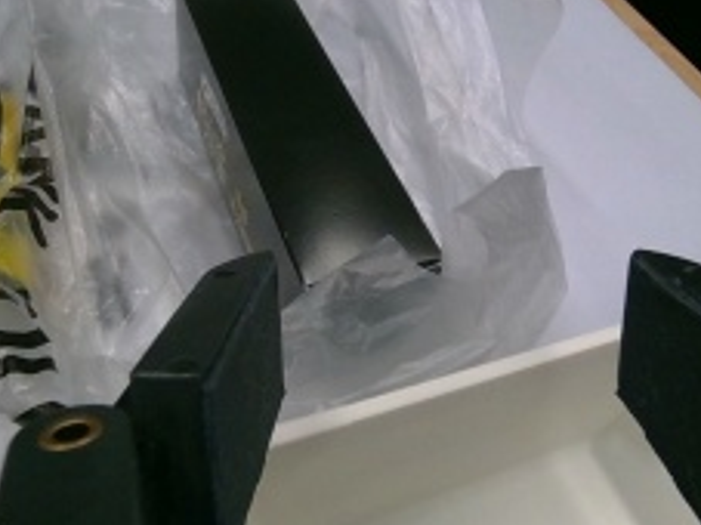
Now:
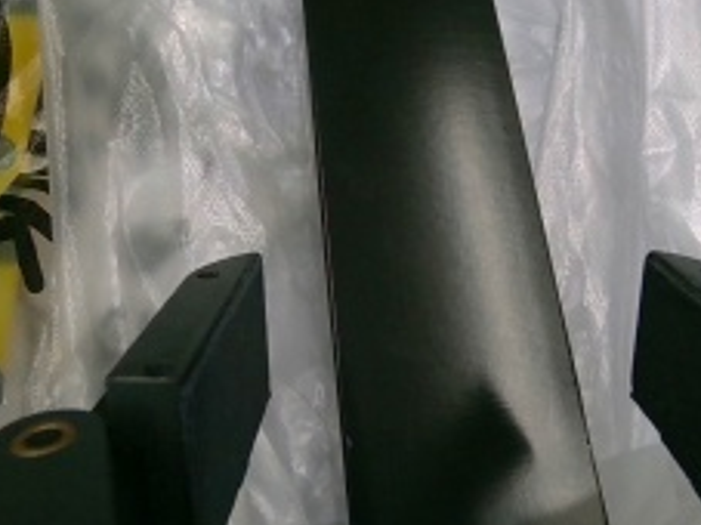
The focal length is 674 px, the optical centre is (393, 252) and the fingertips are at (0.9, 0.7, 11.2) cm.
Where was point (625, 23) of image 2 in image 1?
[400, 56]
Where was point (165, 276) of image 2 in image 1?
[130, 238]
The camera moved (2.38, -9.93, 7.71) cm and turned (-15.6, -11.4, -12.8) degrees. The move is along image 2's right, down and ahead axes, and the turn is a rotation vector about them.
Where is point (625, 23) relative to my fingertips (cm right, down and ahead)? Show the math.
In image 1: (400, 56)
Lens distortion: small
Without the rotation = (400, 56) rotated by (15.6, 11.4, 12.8) degrees = (620, -151)
Parallax in y = -151 - 23 = -174 px
Pixels from centre = -151 - 252 = -403 px
Depth = (focal length · move down - pixels from centre · move ahead) / parallax = (674 · (-9.93) - (-403) · 7.71) / (-174) = (-6692.82 - (-3107.13)) / (-174) = -3585.69 / (-174) = 20.6 cm
Right of the camera = (x - centre x) · depth / focal length = (625 - 393) · 20.6 / 674 = 7.1 cm
Down from the camera = (y - centre y) · depth / focal length = (23 - 252) · 20.6 / 674 = -7.0 cm
Offset = (right, down, depth) - fingertips = (7.1, -7.0, 20.6) - (0.9, 0.7, 11.2) = (6.2, -7.7, 9.4) cm
Between the fingers? no
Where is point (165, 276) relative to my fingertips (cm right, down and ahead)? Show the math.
In image 1: (130, 238)
Lens distortion: small
Without the rotation = (130, 238) rotated by (15.6, 11.4, 12.8) degrees = (295, 11)
Parallax in y = 11 - 276 = -265 px
Pixels from centre = 11 - 252 = -241 px
Depth = (focal length · move down - pixels from centre · move ahead) / parallax = (674 · (-9.93) - (-241) · 7.71) / (-265) = (-6692.82 - (-1858.11)) / (-265) = -4834.71 / (-265) = 18.2 cm
Right of the camera = (x - centre x) · depth / focal length = (165 - 393) · 18.2 / 674 = -6.2 cm
Down from the camera = (y - centre y) · depth / focal length = (276 - 252) · 18.2 / 674 = 0.6 cm
Offset = (right, down, depth) - fingertips = (-6.2, 0.6, 18.2) - (0.9, 0.7, 11.2) = (-7.1, -0.1, 7.0) cm
Between the fingers? no
